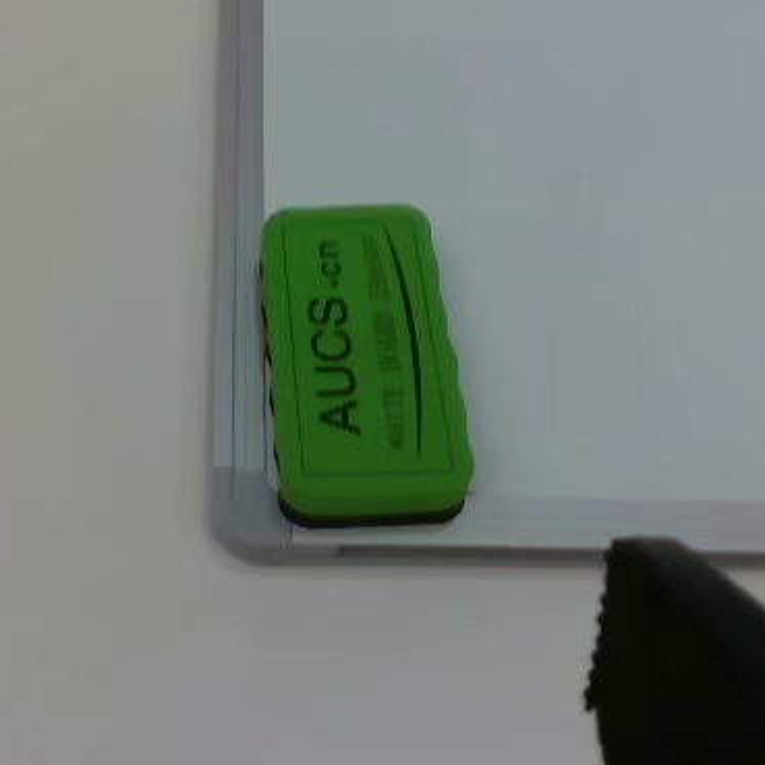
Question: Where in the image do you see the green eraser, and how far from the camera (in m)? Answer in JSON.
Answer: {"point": [367, 367], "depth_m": 0.396}

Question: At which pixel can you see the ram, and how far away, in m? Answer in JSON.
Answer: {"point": null, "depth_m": null}

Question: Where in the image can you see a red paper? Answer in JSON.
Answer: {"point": null}

